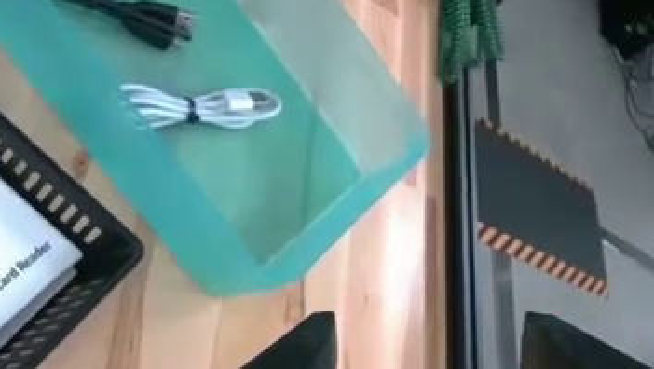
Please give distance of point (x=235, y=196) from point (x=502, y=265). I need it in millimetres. 1778 mm.
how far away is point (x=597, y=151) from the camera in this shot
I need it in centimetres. 283.4 cm.
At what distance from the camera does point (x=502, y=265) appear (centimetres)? 201.9 cm.
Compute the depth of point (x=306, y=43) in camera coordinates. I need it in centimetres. 44.8 cm.
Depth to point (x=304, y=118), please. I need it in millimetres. 453 mm.
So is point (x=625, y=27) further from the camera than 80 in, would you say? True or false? True.
